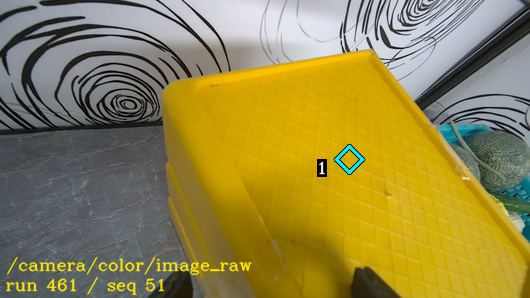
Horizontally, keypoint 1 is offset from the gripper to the right.
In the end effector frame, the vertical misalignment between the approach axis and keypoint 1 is 2.7 cm up.
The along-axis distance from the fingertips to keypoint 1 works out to 5.1 cm.
